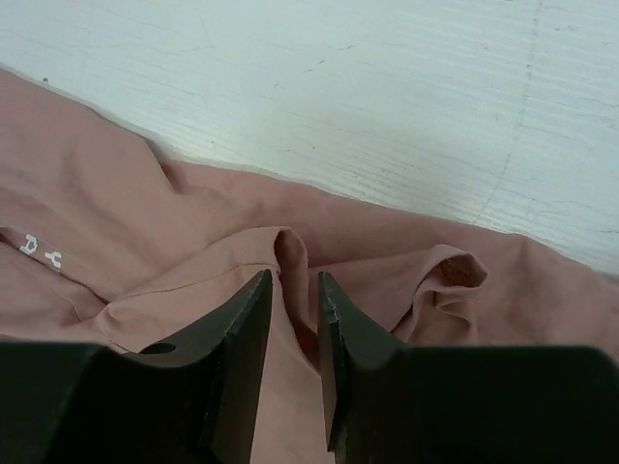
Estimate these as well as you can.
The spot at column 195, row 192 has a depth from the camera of 8.2 inches.
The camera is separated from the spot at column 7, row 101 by 9.4 inches.
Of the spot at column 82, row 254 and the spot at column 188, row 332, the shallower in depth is the spot at column 188, row 332.
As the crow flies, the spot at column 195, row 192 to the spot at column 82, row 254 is 3.4 inches.
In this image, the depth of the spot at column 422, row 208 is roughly 7.3 inches.
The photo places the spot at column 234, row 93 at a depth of 8.1 inches.
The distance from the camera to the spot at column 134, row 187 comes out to 8.4 inches.
